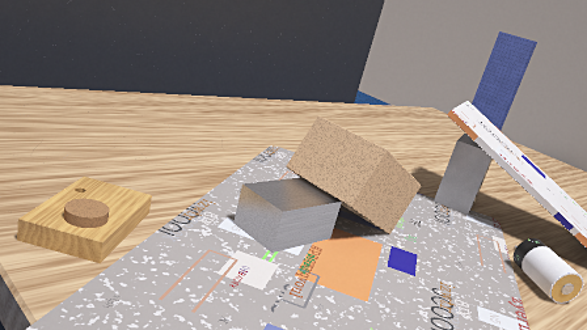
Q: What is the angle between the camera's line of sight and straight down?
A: approx. 71 deg
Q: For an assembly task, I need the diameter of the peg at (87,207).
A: approx. 2 cm
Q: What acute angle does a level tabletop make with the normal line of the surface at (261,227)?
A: approx. 0 deg
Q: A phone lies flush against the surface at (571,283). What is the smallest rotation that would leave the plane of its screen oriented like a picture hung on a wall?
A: approx. 6 deg
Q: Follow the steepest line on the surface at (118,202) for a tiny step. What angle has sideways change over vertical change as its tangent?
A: approx. 90 deg
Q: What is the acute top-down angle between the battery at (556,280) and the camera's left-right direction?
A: approx. 81 deg
